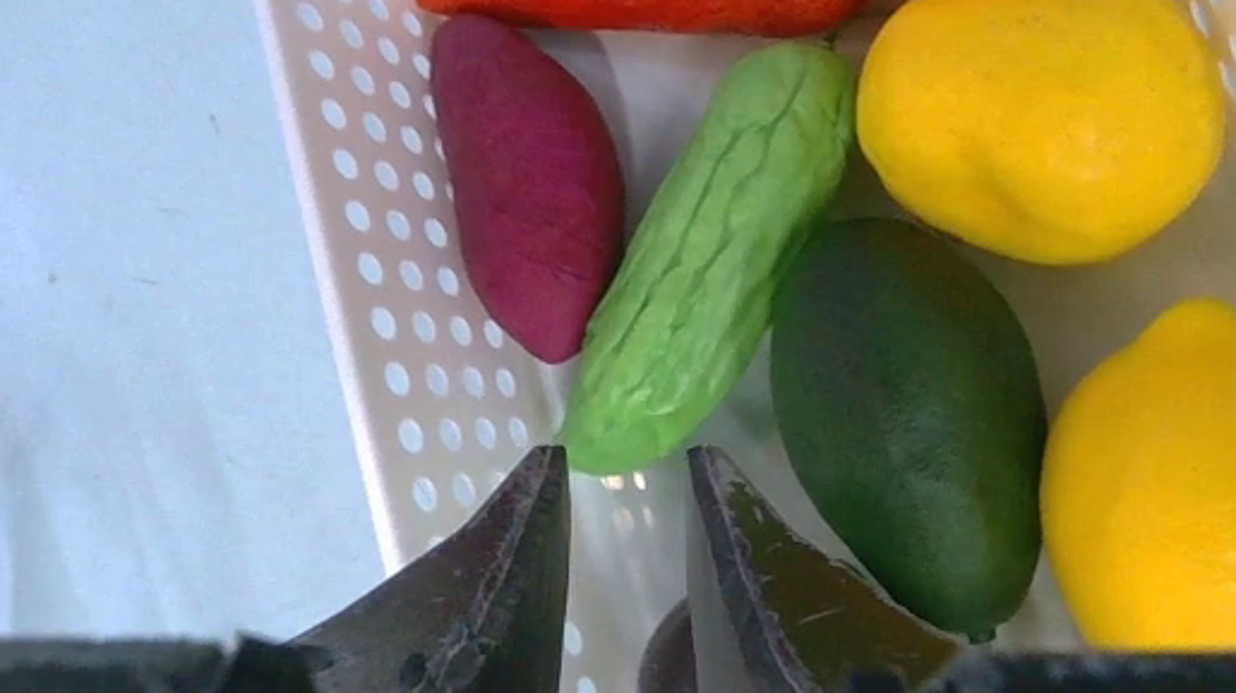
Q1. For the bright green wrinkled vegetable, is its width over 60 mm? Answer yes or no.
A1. No.

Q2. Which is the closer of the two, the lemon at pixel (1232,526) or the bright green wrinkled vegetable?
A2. The lemon.

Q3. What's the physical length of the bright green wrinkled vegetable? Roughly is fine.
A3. 120 mm.

